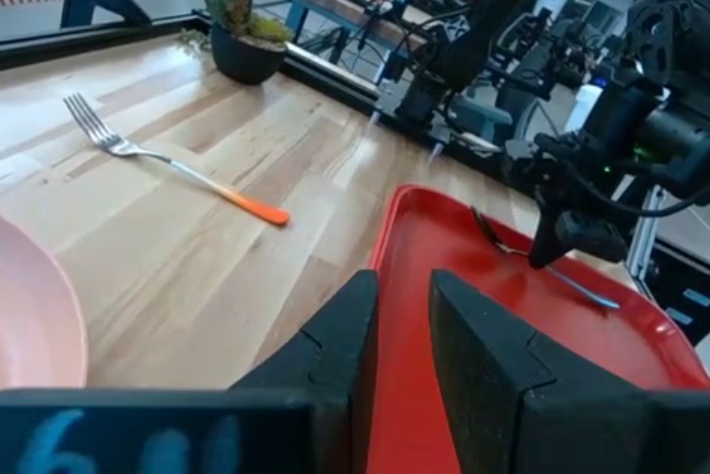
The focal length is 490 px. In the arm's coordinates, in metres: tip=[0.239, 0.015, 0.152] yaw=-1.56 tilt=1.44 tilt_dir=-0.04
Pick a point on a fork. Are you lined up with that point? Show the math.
Fork: pixel (109, 142)
Spot straight below the gripper: below the picture
Error right in the picture ~ -0.179 m
Error up in the picture ~ 0.297 m
Picture right, in the arm's axes = (cos(yaw), sin(yaw)) = (cos(-1.56), sin(-1.56)) = (0.011, -1.000)
Picture up, in the arm's axes = (-sin(yaw), cos(yaw)) = (1.000, 0.011)
Move = error right * picture right + error up * picture up = -0.179 * (0.011, -1.000) + 0.297 * (1.000, 0.011) = (0.295, 0.182) m
Goal = tip + move = (0.239, 0.015) + (0.295, 0.182) = (0.534, 0.197) m
Length of the move = sqrt(0.295**2 + 0.182**2) = 0.347 m
Lined up (within 0.02 m)? 0.347 >= 0.02, so no
